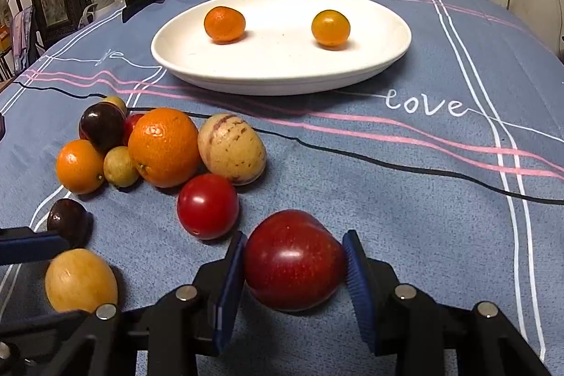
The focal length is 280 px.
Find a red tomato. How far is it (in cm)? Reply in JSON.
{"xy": [207, 200], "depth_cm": 12.5}
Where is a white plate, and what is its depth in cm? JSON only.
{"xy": [279, 58], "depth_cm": 24.6}
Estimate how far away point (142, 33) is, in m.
0.337
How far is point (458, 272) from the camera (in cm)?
11.7
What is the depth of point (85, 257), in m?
0.104
